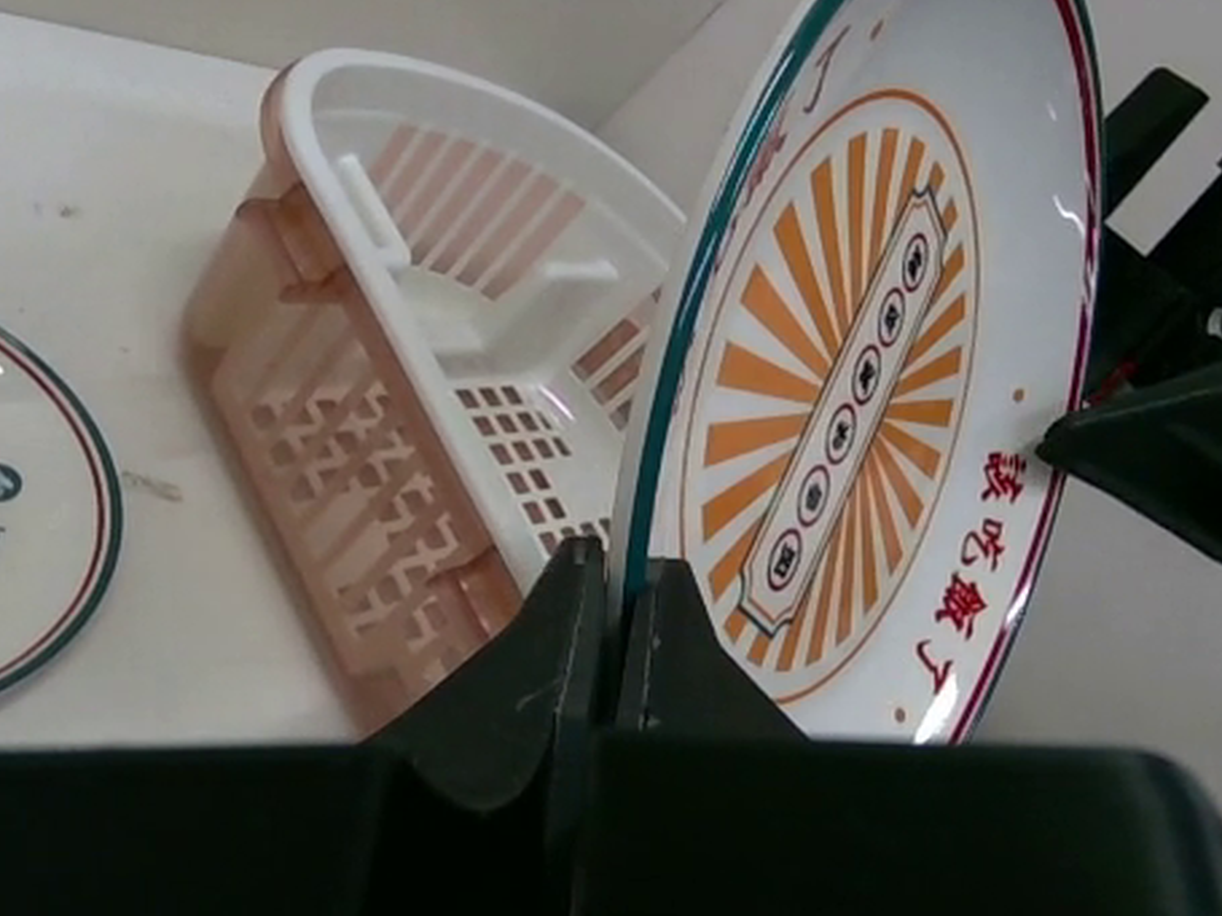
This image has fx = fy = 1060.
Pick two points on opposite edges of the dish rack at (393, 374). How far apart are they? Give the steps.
Physical size ~ 32.7 cm
Edge pixels: (333, 674), (480, 82)
Apparent size = sqrt((480 - 333)**2 + (674 - 82)**2) = 610 px
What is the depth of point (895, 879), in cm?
3.1
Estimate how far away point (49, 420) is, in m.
0.470
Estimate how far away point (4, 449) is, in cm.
44.8
